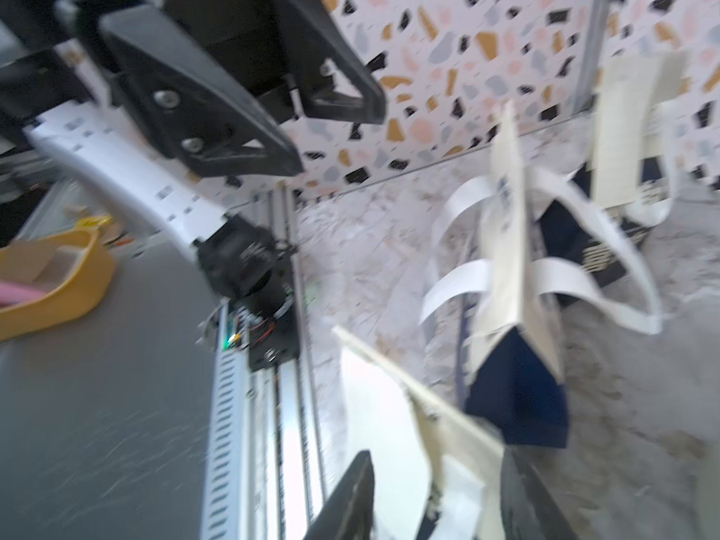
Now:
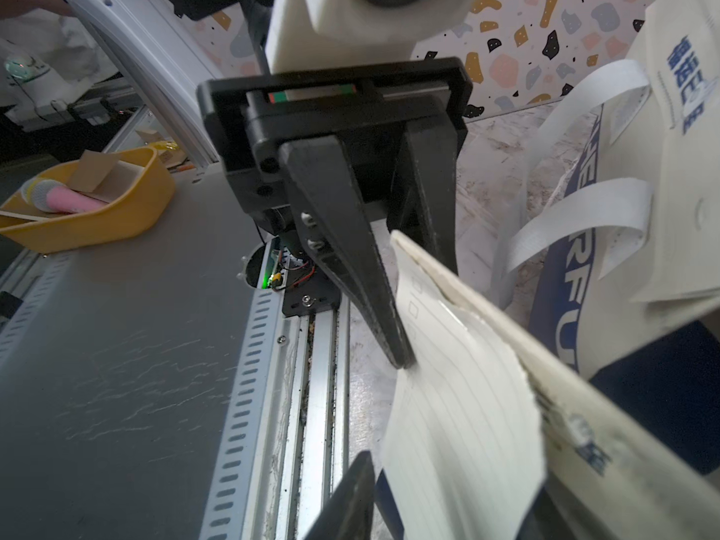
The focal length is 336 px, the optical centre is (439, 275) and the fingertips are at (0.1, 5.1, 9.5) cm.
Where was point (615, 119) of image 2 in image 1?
[484, 210]
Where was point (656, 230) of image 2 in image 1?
[493, 295]
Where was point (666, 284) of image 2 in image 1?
[490, 329]
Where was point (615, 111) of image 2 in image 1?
[483, 205]
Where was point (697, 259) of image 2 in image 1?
[498, 312]
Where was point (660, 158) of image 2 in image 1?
[495, 248]
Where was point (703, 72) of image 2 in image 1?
[511, 200]
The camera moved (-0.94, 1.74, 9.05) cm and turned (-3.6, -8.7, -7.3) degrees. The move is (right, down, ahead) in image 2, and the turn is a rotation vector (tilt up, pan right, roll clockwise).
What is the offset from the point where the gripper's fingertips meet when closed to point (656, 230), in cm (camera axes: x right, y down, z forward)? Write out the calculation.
Match in image 1: (493, 295)
Lens distortion: small
With the camera's turn undone = (493, 295) rotated by (3.6, 8.7, 7.3) degrees = (545, 284)
Parallax in x = 545 − 656 = -111 px
Pixels from centre = 545 − 439 = 106 px
Depth = (focal length × move right − pixels from centre × move ahead) / parallax = (336 × (-0.94) − 106 × 9.05) / (-111) = (-315.84 − 959.3) / (-111) = -1275.14 / (-111) = 11.5 cm
Right of the camera = (x − centre x) × depth / focal length = (656 − 439) × 11.5 / 336 = 7.4 cm
Down from the camera = (y − centre y) × depth / focal length = (230 − 275) × 11.5 / 336 = -1.5 cm
From the fingertips = (right, down, depth) − fingertips = (7.4, -1.5, 11.5) − (0.1, 5.1, 9.5) = (7.3, -6.6, 2.0) cm
Is that point where the fingertips would close? no
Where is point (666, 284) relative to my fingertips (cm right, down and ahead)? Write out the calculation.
Match in image 1: (490, 329)
Lens distortion: small
With the camera's turn undone = (490, 329) rotated by (3.6, 8.7, 7.3) degrees = (537, 318)
Parallax in x = 537 − 666 = -129 px
Pixels from centre = 537 − 439 = 98 px
Depth = (focal length × move right − pixels from centre × move ahead) / parallax = (336 × (-0.94) − 98 × 9.05) / (-129) = (-315.84 − 886.9) / (-129) = -1202.74 / (-129) = 9.3 cm
Right of the camera = (x − centre x) × depth / focal length = (666 − 439) × 9.3 / 336 = 6.3 cm
Down from the camera = (y − centre y) × depth / focal length = (284 − 275) × 9.3 / 336 = 0.2 cm
From the fingertips = (right, down, depth) − fingertips = (6.3, 0.2, 9.3) − (0.1, 5.1, 9.5) = (6.2, -4.9, -0.2) cm
Is that point where the fingertips would close? no
